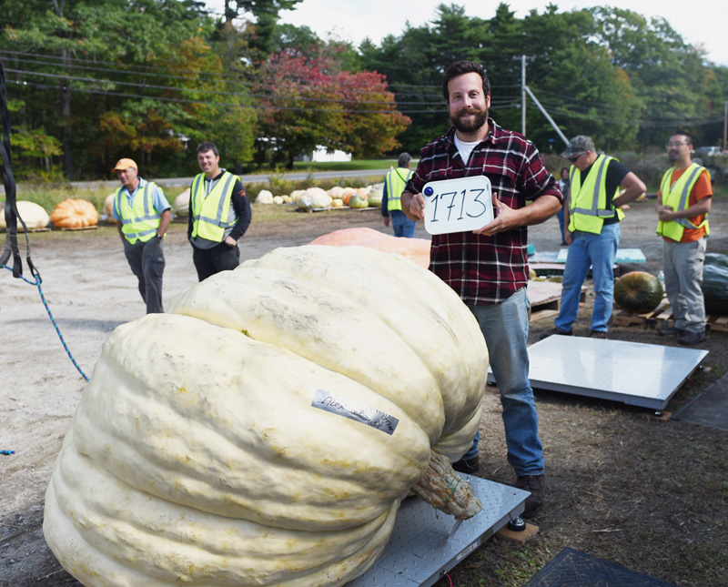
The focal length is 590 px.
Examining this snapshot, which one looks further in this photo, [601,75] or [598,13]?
[598,13]

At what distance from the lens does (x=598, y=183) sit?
5.93 metres

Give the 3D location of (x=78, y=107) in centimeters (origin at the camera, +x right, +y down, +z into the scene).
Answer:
(-1703, -1108, 3541)

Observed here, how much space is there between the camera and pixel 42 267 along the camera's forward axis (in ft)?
36.8

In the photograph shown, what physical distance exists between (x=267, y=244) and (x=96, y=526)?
466 inches

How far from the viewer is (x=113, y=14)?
3142cm

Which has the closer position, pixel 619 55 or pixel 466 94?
pixel 466 94

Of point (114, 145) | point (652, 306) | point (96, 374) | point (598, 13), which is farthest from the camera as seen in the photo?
point (598, 13)

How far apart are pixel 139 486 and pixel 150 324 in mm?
527

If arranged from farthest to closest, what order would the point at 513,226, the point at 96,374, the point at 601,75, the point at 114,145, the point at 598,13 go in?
the point at 598,13, the point at 601,75, the point at 114,145, the point at 513,226, the point at 96,374

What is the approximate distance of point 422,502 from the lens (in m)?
2.69

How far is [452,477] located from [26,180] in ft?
109

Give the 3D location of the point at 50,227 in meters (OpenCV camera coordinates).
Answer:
(-8.92, -1.89, 16.88)

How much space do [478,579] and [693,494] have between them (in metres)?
1.35

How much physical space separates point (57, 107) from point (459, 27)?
123 feet

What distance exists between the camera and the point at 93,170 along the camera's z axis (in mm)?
37938

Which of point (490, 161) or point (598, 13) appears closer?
point (490, 161)

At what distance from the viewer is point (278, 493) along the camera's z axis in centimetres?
171

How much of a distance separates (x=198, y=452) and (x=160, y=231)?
5.17 m

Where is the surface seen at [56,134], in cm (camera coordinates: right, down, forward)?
(-1853, -961, 3578)

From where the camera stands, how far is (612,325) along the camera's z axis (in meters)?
6.68

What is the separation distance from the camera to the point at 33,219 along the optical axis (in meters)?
15.9

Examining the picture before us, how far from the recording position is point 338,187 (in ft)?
76.4
